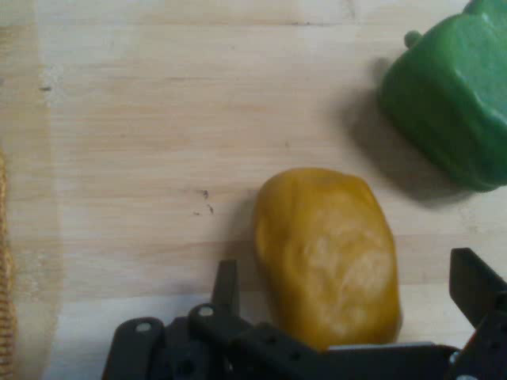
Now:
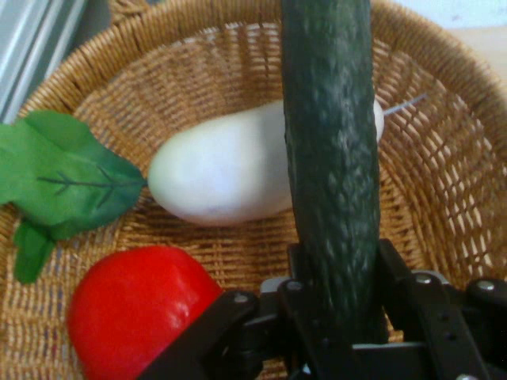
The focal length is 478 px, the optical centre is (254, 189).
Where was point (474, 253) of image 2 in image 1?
out of view
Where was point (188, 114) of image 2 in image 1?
out of view
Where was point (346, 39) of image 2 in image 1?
out of view
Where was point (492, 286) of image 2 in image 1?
out of view
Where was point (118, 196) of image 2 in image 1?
out of view
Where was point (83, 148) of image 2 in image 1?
out of view
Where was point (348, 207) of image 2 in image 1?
out of view
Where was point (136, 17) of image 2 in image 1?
out of view
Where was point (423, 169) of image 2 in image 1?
out of view
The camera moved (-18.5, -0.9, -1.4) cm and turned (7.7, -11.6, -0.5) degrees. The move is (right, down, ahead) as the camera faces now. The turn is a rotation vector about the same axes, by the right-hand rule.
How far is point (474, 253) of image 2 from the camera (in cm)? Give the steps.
Match in image 1: out of view, so can't triangulate
Depth by eye ≈ 24.3 cm
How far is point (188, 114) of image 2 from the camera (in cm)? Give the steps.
Match in image 1: out of view, so can't triangulate
Depth by eye ≈ 29.1 cm
